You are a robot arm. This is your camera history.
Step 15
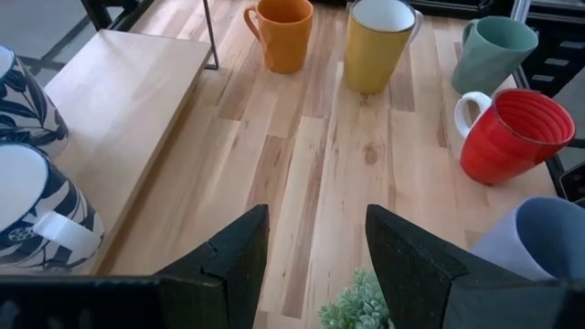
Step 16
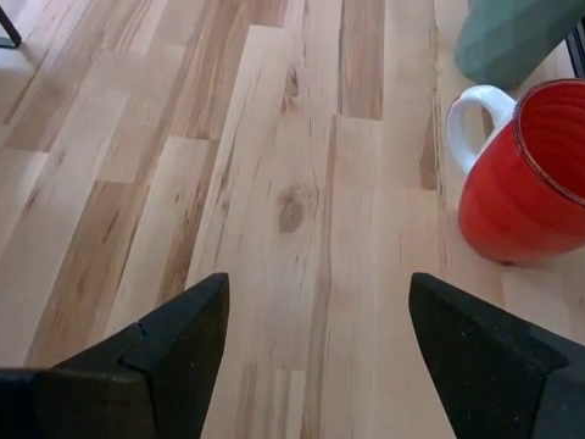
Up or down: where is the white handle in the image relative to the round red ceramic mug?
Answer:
Up
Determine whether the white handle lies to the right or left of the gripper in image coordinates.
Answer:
Right
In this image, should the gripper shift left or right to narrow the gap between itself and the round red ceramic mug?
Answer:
Right
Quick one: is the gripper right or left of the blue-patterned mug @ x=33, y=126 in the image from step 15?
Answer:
Right
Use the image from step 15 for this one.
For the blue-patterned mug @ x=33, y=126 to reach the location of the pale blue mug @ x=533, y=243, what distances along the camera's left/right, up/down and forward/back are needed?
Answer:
20.6 inches to the right, 4.8 inches down, 0.0 inches forward
